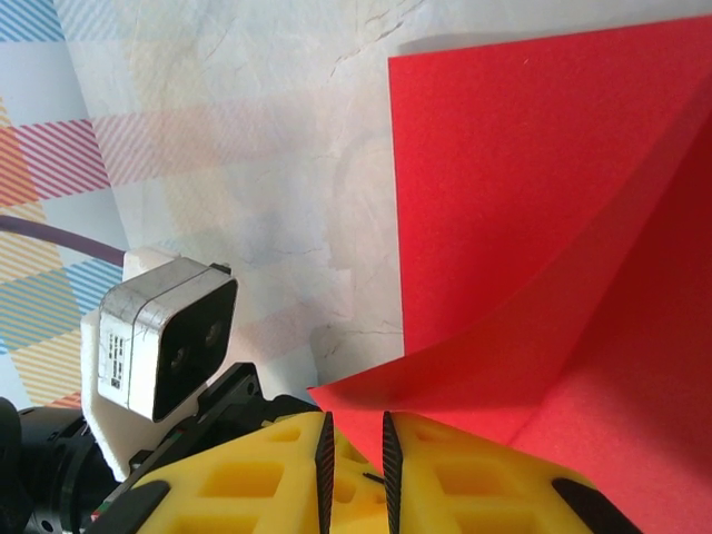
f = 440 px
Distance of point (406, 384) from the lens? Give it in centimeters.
9.4
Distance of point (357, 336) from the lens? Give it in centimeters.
16.2
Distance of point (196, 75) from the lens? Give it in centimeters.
20.9
